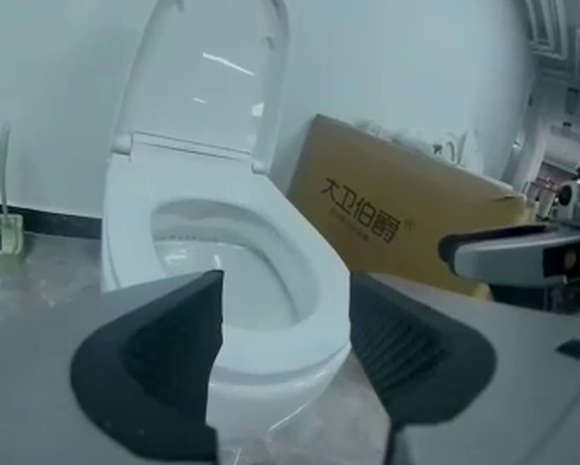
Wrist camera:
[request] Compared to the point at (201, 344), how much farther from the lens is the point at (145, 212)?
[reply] roughly 26.0 centimeters
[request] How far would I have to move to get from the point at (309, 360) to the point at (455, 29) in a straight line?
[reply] roughly 198.0 centimeters
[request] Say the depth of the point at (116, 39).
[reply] roughly 49.4 centimeters
